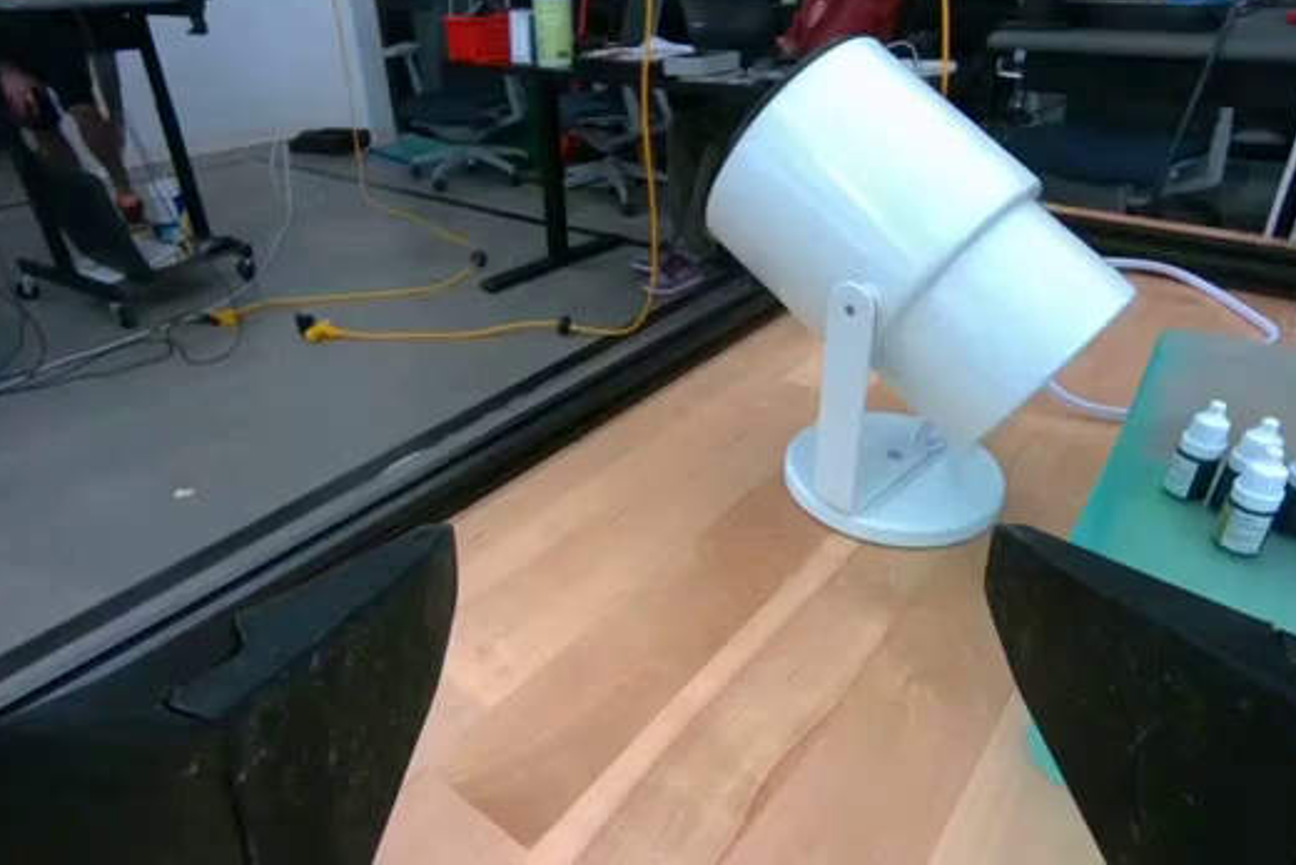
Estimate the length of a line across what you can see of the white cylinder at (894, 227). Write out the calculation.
Physical span ~ 14.7 cm
Edge pixels: (758, 110), (1056, 368)
Span in the image = sqrt((1056 - 758)**2 + (368 - 110)**2) = 394 px
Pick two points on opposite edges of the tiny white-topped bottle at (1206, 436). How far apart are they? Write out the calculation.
Physical span ~ 4.9 cm
Edge pixels: (1180, 498), (1221, 402)
Span in the image = sqrt((1221 - 1180)**2 + (498 - 402)**2) = 104 px
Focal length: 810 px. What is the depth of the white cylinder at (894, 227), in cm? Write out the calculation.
Distance from the camera = focal length * physical span / span in the image = 810 * 14.7 / 394 = 30.2 cm
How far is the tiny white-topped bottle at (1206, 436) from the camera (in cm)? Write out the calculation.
Distance from the camera = focal length * physical span / span in the image = 810 * 4.9 / 104 = 38.2 cm
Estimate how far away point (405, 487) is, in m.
0.378
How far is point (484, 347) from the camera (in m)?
2.452
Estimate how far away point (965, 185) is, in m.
0.298
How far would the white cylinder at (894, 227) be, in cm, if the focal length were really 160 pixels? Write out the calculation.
Distance from the camera = focal length * physical span / span in the image = 160 * 14.7 / 394 = 6.0 cm
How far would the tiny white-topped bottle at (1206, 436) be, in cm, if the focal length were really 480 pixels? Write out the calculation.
Distance from the camera = focal length * physical span / span in the image = 480 * 4.9 / 104 = 22.6 cm
